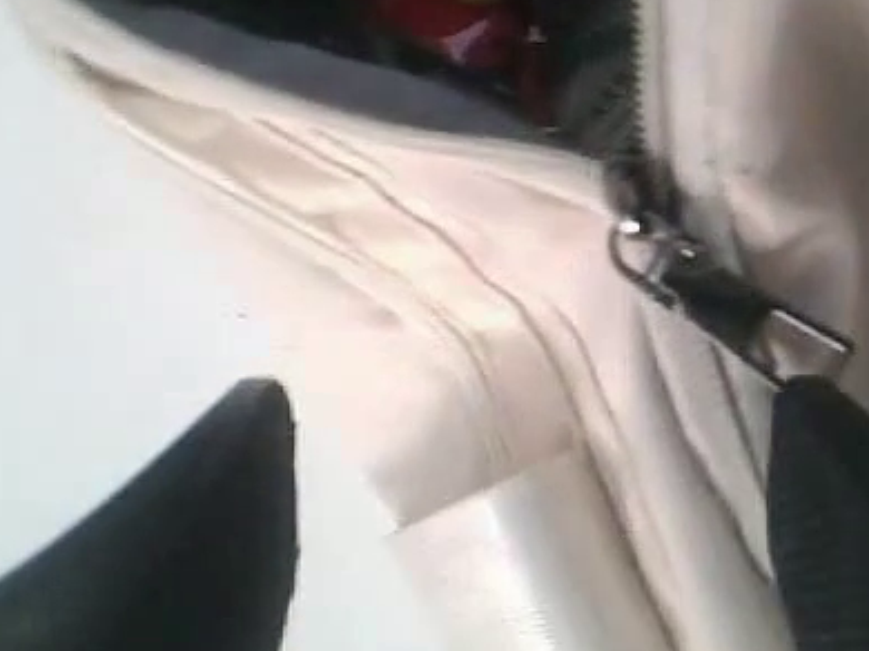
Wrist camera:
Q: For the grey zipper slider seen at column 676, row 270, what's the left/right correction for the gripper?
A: 2.0 centimeters to the right, approximately.
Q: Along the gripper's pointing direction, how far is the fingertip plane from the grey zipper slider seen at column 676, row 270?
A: Close to 3.3 centimeters.
